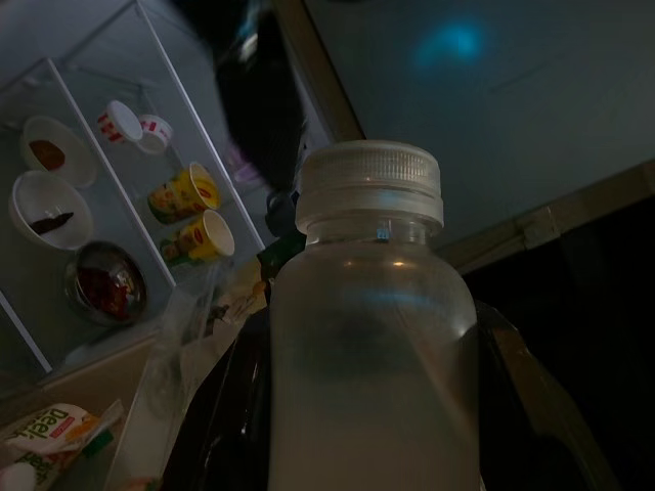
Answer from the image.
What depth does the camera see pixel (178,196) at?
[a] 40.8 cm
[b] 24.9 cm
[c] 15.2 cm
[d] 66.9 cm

[d] 66.9 cm

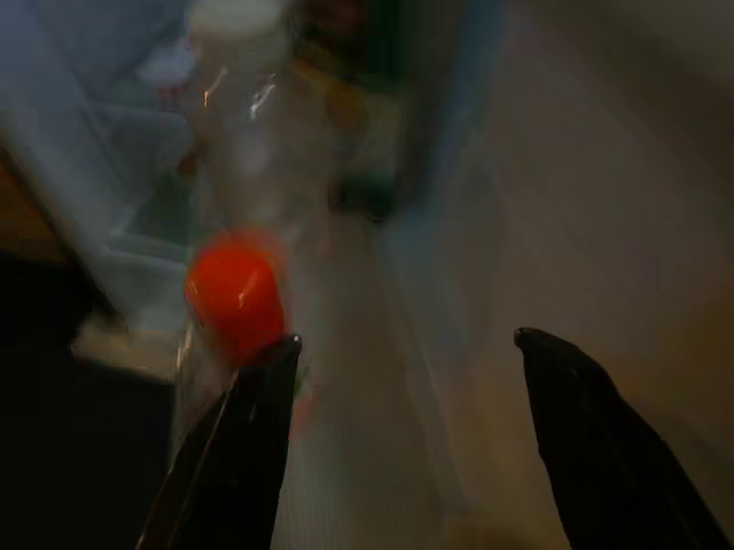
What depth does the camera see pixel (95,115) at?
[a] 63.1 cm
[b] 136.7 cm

[a] 63.1 cm

